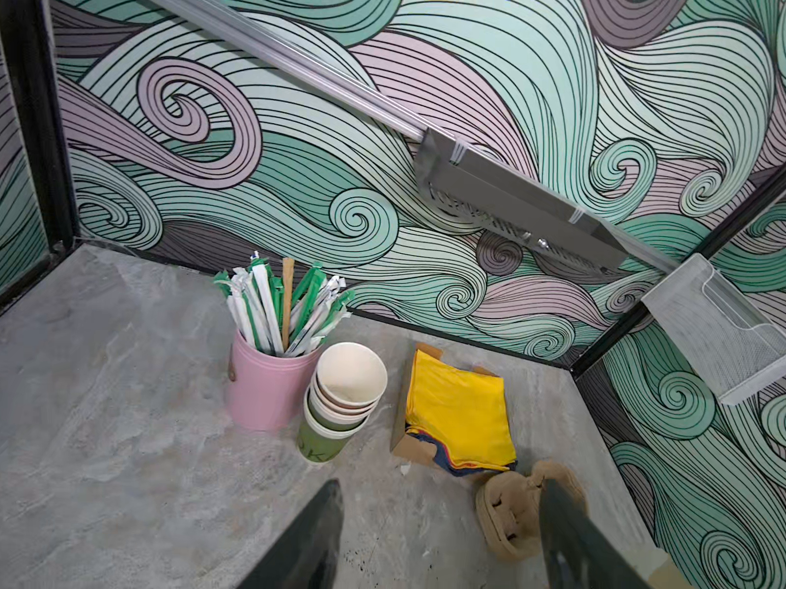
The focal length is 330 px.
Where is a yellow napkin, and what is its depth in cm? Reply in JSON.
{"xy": [456, 408], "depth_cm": 62.4}
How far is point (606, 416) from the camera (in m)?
0.934
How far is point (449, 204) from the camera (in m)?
0.481
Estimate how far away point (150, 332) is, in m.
0.495
